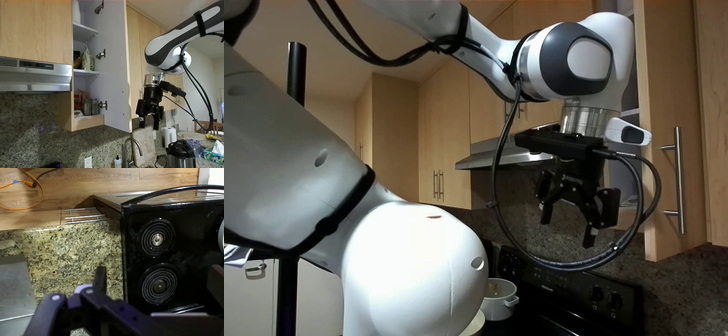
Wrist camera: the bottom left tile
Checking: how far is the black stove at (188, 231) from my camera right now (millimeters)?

856 mm

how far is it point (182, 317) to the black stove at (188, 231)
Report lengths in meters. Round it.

0.84 m

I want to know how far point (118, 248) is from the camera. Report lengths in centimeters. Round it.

87 cm

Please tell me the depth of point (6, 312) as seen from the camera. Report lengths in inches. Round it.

40 in

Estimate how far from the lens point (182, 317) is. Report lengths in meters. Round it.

0.09 m

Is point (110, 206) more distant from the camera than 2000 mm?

no

